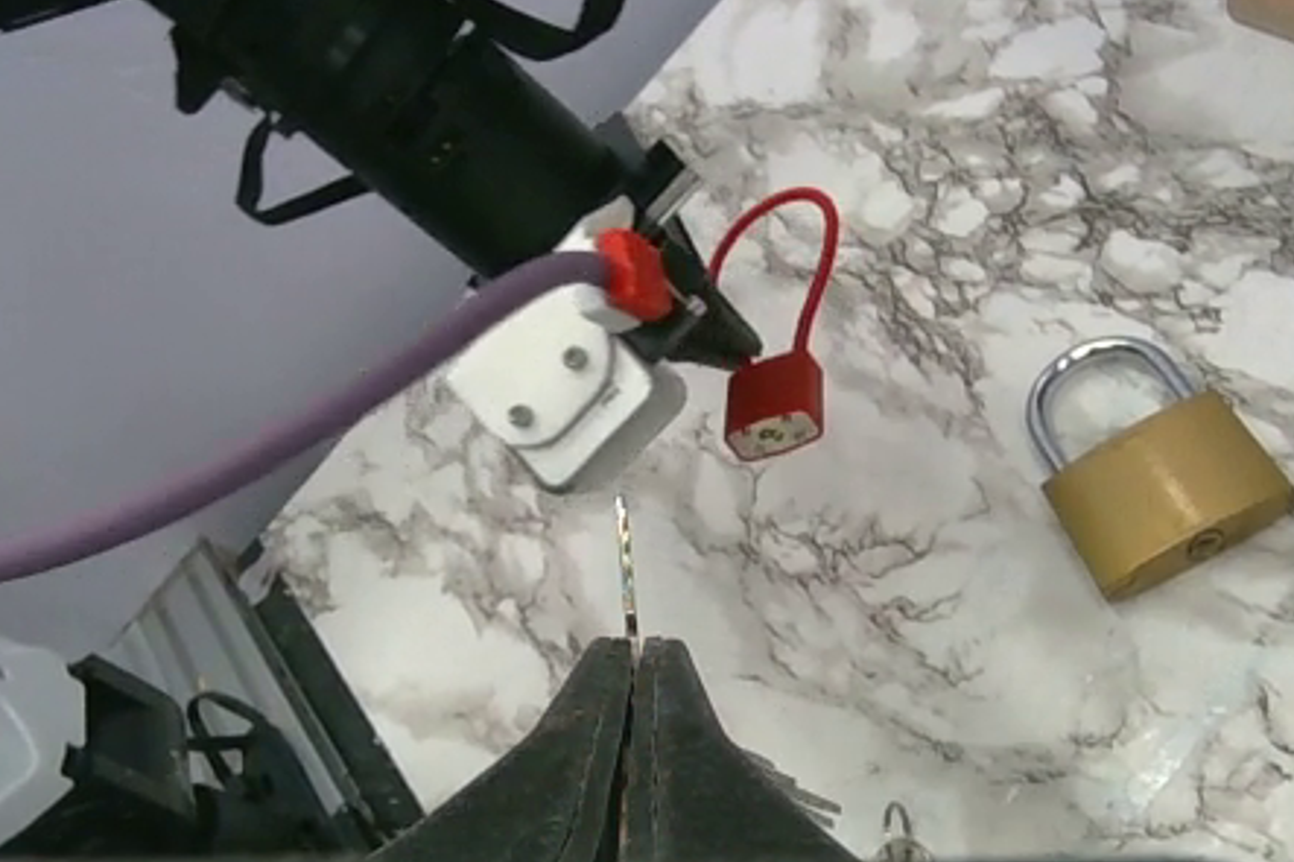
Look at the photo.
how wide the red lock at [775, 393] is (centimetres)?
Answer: My estimate is 3 cm.
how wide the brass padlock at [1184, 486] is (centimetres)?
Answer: My estimate is 6 cm.
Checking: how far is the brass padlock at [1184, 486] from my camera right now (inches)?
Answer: 15 in.
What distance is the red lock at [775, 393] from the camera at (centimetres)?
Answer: The red lock at [775, 393] sits about 39 cm away.
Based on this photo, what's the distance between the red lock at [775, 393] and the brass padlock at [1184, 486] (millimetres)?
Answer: Roughly 137 mm.
